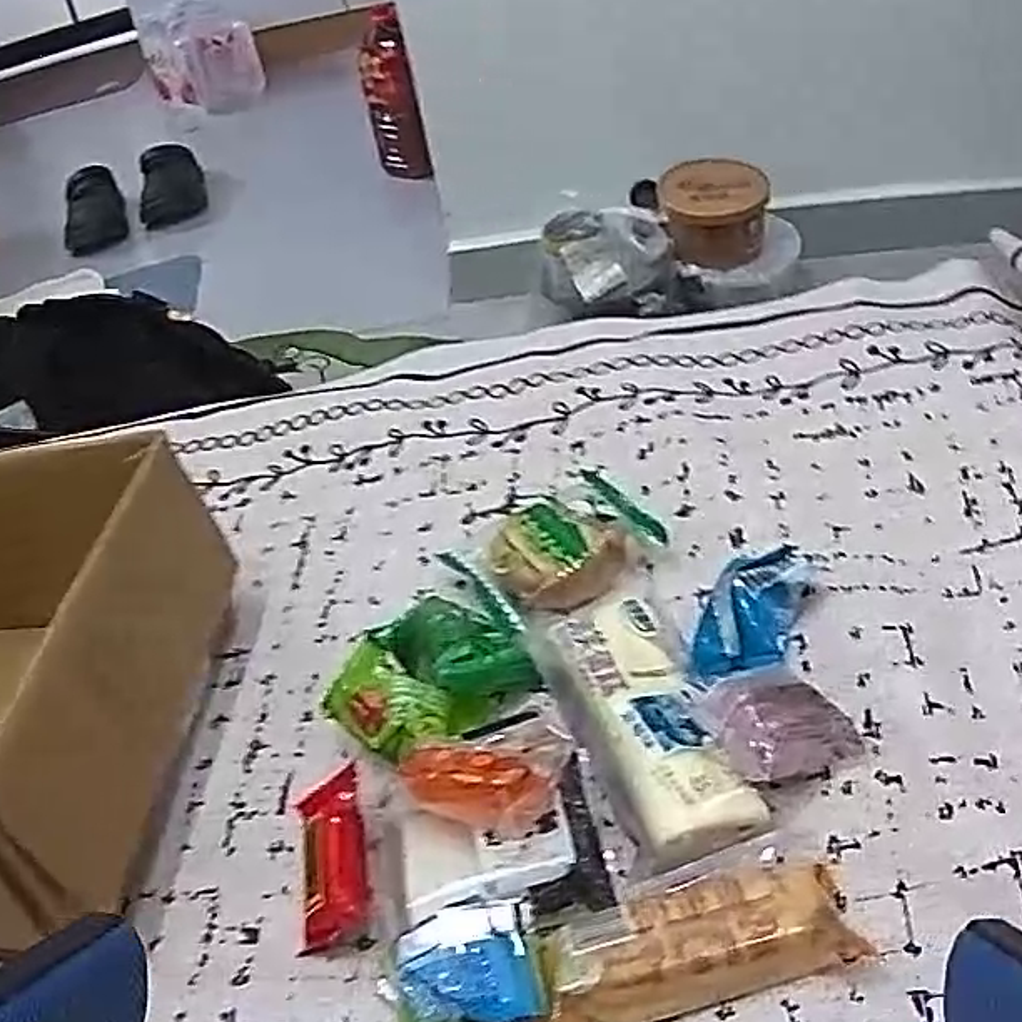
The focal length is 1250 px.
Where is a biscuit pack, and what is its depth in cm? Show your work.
Position in the image: (700, 937)
Edge pixels: (544, 983), (838, 893)
Size in pixels = √((838 − 544)² + (983 − 893)²) = 307 px
Actual size ≈ 9.0 cm
Depth = focal length × actual size / size in pixels = 1250 × 9.0 / 307 = 36.6 cm
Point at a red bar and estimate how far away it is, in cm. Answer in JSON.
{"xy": [333, 854], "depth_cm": 40.9}
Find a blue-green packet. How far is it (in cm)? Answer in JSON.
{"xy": [466, 971], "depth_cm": 34.5}
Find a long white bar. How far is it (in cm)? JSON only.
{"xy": [653, 740], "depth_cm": 41.1}
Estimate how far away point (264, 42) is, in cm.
244.6
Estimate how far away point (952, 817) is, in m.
0.380
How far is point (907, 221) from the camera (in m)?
1.494
